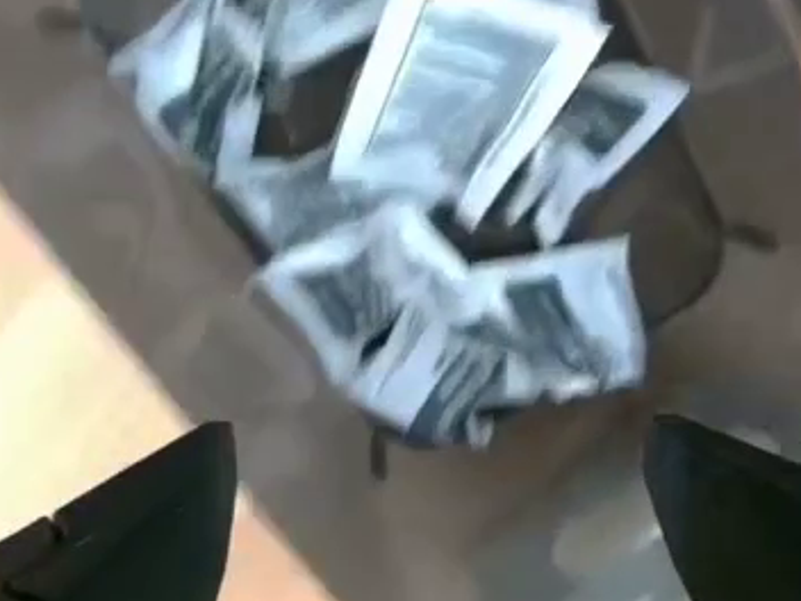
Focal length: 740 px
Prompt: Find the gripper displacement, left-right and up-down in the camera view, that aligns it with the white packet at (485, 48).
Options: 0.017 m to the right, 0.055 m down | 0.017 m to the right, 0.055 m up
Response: 0.017 m to the right, 0.055 m up

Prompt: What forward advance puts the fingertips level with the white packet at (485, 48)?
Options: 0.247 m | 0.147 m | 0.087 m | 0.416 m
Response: 0.087 m

